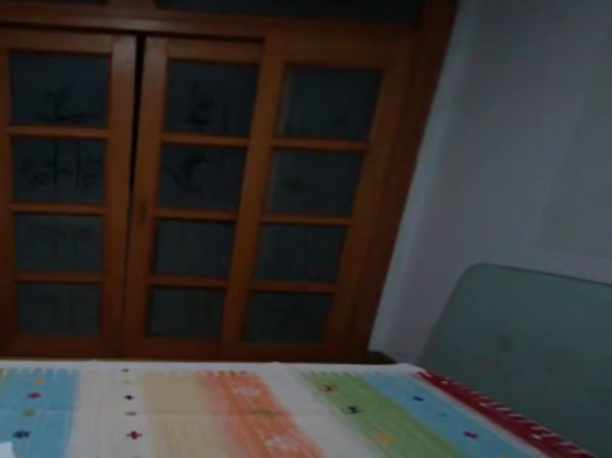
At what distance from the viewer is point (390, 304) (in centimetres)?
264.3

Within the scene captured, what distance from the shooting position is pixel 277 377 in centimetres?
87.1

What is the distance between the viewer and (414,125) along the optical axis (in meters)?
2.440

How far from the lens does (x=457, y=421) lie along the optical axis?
0.817 meters

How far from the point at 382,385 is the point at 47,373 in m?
0.597

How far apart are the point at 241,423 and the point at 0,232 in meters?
1.854

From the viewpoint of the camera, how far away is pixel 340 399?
82.6 cm

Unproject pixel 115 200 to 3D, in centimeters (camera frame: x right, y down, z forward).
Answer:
(-83.5, -18.6, 209.5)

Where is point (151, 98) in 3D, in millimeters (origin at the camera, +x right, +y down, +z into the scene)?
(-638, -728, 2052)

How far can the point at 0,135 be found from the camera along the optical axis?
1.865 m

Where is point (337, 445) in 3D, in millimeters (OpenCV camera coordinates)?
(46, 387, 661)

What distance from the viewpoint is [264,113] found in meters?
2.178

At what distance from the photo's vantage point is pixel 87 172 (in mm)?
2048

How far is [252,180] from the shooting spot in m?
2.292
